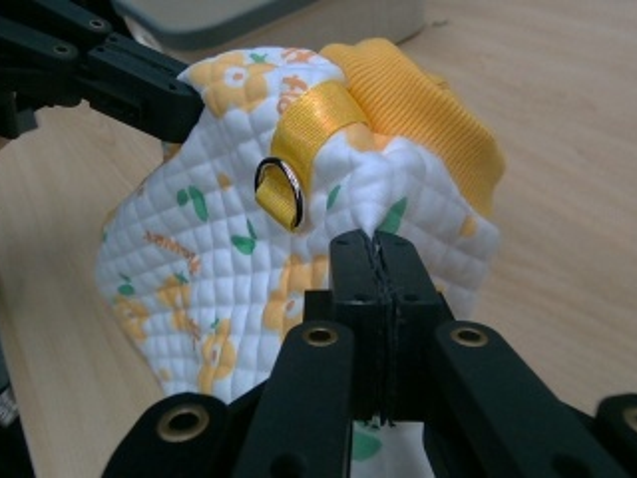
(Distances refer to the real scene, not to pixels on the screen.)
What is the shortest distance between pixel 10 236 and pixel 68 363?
0.143 m

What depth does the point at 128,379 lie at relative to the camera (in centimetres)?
23.1

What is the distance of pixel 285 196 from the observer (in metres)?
0.129

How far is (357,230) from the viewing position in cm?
11.0

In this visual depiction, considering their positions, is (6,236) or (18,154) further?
(18,154)

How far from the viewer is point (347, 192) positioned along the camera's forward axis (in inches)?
4.48

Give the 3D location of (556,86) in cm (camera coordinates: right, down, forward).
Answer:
(18.7, -12.0, 33.4)

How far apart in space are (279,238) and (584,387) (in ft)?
0.501

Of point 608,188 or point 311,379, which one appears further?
point 608,188

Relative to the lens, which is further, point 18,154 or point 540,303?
point 18,154

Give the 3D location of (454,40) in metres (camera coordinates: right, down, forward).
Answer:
(0.130, -0.189, 0.408)

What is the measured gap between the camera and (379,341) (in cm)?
8.0

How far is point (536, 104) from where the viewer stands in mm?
323

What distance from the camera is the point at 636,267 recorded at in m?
0.220

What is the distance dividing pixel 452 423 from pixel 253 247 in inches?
4.10

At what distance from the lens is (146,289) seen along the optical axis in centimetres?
20.2

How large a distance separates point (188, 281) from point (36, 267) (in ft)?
0.590
